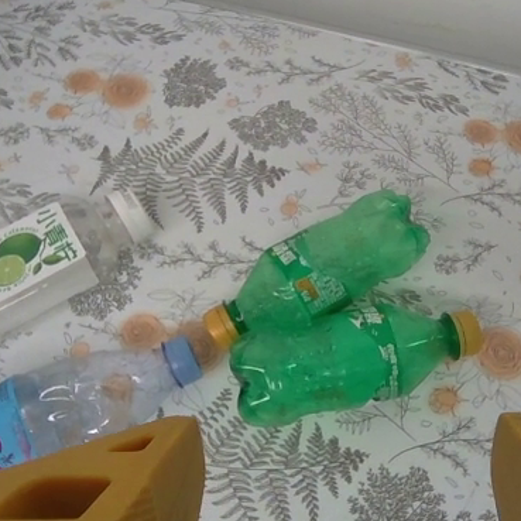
How wide is the bottle at (360, 355) from the gripper's point of view (inches)? Answer: approximately 2.2 inches
From the image, estimate how long the bottle at (360, 355) really is. I need it in inches. Answer: approximately 6.1 inches
